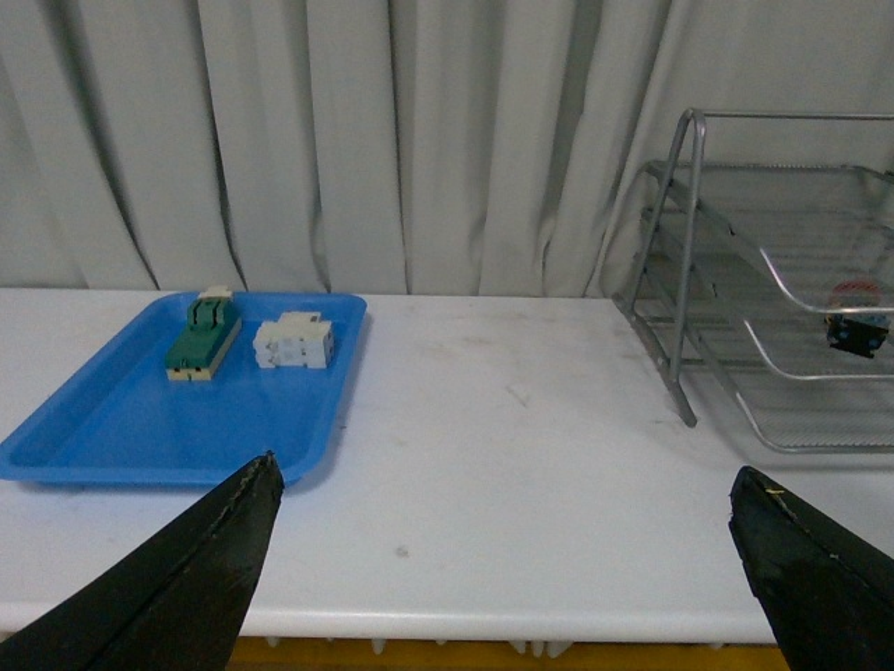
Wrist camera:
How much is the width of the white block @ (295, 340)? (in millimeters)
About 80 mm across.
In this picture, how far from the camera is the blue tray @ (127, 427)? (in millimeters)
Its depth is about 508 mm.
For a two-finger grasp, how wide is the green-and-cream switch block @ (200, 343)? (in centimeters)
It's about 5.3 cm across.
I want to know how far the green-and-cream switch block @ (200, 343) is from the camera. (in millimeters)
579 mm or so.
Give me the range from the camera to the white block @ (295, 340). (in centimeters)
Its depth is about 57.6 cm.
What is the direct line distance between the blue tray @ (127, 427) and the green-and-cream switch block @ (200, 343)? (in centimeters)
Somewhere around 11.1 cm.
